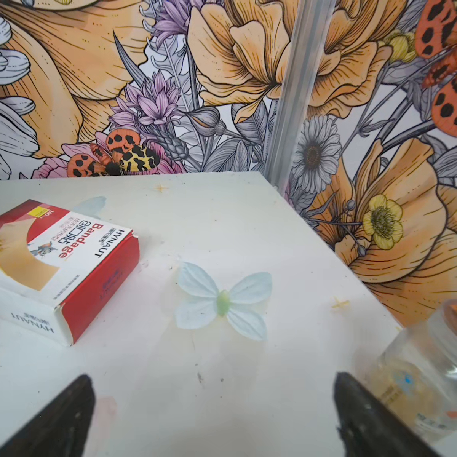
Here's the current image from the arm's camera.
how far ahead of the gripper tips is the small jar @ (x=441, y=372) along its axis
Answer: 3.3 centimetres in the pointing direction.
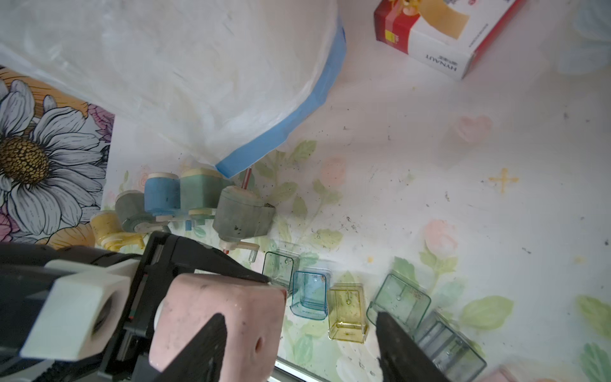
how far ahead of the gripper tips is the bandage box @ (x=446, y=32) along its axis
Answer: 23.4 centimetres in the pointing direction.
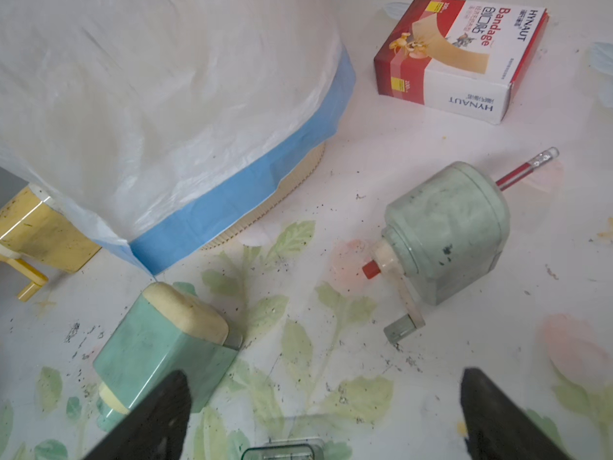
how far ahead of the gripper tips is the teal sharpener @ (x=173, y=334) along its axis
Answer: 8.6 centimetres in the pointing direction.
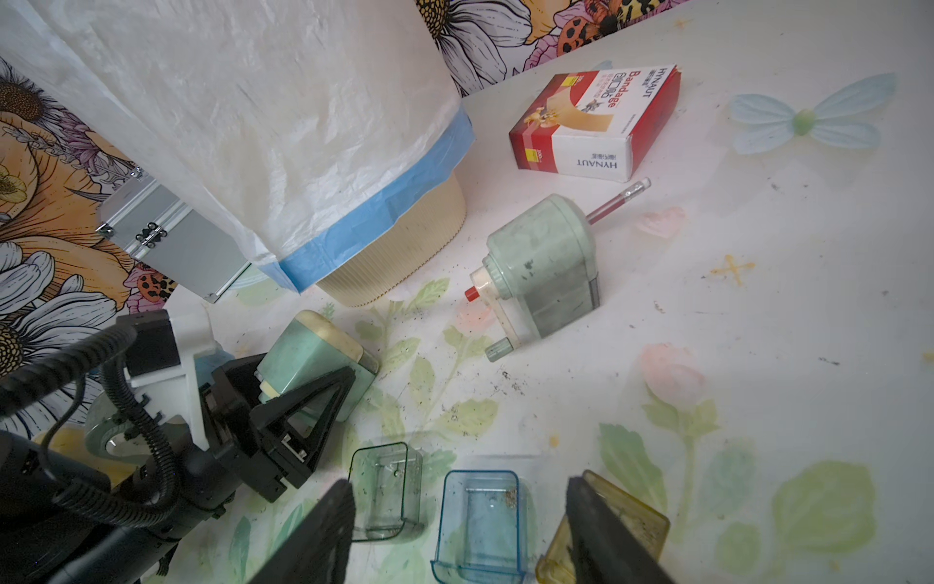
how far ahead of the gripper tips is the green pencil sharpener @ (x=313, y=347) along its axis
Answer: 15.1 centimetres in the pointing direction.
